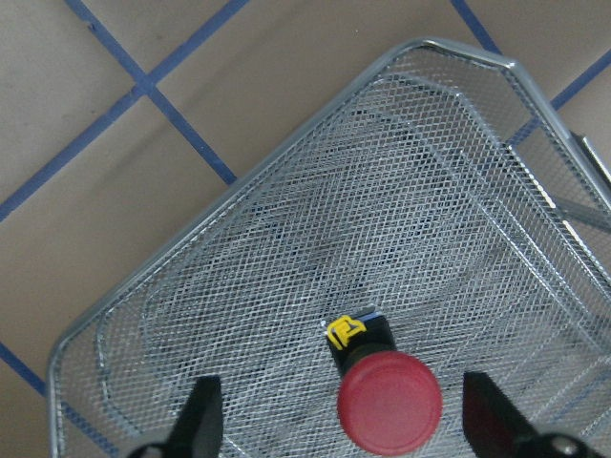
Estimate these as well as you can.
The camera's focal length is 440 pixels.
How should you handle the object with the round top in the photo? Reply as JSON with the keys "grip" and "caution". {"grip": "close the fingers gently on opposite sides of it", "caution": "lift it straight up so it does not catch on its surroundings"}
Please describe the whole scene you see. You are looking down into a grey mesh basket that sits on brownish tiles with blue lines between them. Inside it is an object with a round red top and a black part with a yellow patch. The dark tips of your gripper show at the bottom edge of the view.
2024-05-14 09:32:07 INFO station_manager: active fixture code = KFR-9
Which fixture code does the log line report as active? Fixture code KFR-9
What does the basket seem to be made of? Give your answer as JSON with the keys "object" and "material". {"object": "basket", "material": "metal wire mesh"}
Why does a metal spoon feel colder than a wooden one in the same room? Metal conducts heat away from your hand faster than wood does, so it feels colder even at the same temperature.
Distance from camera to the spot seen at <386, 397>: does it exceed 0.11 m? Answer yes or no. Yes.
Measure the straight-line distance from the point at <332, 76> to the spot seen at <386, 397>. 0.270 m.
